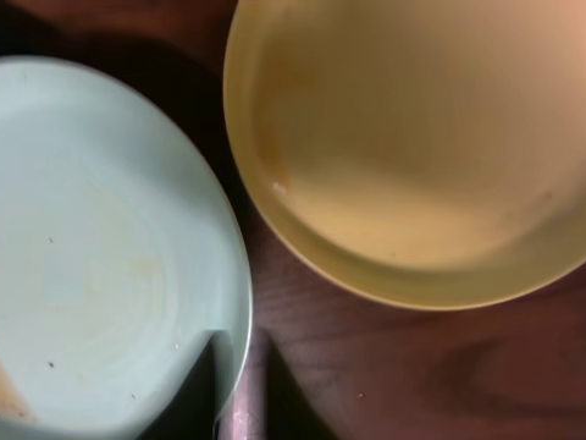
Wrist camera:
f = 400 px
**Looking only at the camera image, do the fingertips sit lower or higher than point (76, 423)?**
higher

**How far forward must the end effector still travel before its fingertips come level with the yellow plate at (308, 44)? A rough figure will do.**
about 12 cm

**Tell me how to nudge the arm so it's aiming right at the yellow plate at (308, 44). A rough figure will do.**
3 cm to the right, 7 cm up

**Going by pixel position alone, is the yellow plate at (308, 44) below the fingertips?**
no

